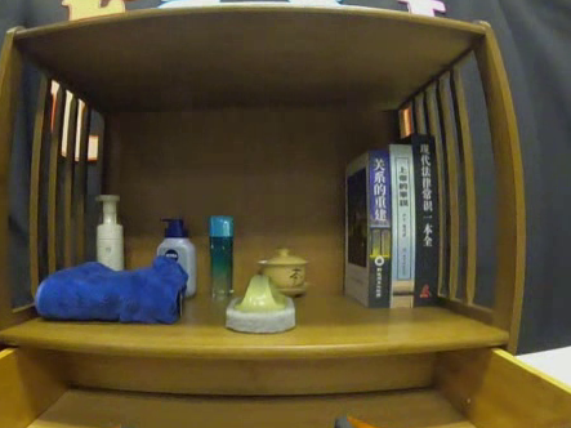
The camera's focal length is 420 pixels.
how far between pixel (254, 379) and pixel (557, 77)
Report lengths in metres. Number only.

1.679

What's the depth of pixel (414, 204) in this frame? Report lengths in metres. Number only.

0.593

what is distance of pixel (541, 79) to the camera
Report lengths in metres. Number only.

1.370

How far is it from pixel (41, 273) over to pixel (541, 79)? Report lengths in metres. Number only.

1.768

